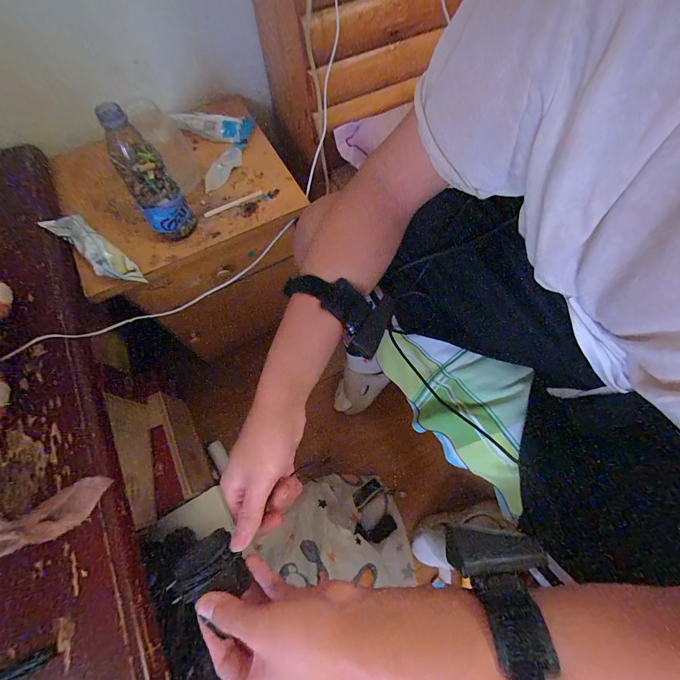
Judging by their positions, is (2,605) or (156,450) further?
(156,450)

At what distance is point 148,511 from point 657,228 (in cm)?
75.5

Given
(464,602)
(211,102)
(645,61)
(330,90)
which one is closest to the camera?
(645,61)

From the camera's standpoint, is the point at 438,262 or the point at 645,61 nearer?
the point at 645,61

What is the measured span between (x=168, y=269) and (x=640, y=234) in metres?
0.595

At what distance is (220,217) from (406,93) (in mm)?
429

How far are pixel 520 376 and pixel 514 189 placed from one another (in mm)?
290

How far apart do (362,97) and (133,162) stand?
413 millimetres

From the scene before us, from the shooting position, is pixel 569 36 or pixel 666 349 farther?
pixel 666 349

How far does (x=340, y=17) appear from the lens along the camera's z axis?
0.458 metres

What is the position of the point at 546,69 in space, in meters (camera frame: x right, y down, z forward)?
(0.131, -0.171, 0.198)

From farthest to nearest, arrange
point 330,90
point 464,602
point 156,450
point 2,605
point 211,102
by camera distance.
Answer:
1. point 211,102
2. point 156,450
3. point 330,90
4. point 2,605
5. point 464,602

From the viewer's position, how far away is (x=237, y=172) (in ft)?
1.929

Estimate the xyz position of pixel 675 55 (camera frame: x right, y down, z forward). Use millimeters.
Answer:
(179, -152, 167)

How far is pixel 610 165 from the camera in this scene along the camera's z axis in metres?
0.221

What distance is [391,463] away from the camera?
2.757 ft

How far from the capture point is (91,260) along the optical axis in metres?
0.473

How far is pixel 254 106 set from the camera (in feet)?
2.352

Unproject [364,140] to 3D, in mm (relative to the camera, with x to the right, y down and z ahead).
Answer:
(49, -402, 630)

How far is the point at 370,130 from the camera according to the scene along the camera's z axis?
621 millimetres

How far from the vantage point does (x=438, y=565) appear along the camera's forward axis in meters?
0.722

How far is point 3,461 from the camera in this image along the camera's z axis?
0.372m

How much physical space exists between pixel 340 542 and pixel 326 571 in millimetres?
55
